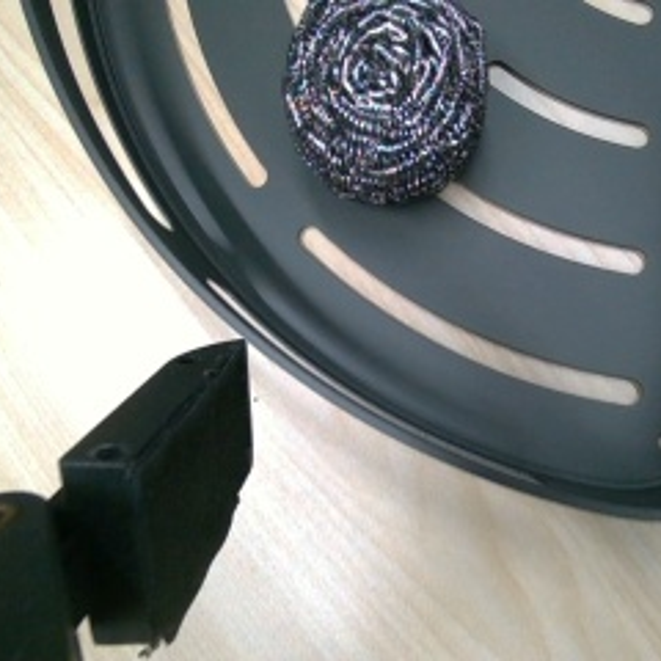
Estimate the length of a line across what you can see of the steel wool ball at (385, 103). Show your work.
Actual size ≈ 5.5 cm
Edges: (285, 103), (483, 103)
Size in the image = 483 - 285 = 198 px
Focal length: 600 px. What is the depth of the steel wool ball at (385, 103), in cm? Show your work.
Distance from the camera = focal length · actual size / size in the image = 600 · 5.5 / 198 = 16.7 cm
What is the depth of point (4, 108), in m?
0.211
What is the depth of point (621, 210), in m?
0.189
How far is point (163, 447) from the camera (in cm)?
6.8
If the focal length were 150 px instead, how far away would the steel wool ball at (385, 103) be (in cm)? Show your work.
Distance from the camera = focal length · actual size / size in the image = 150 · 5.5 / 198 = 4.2 cm
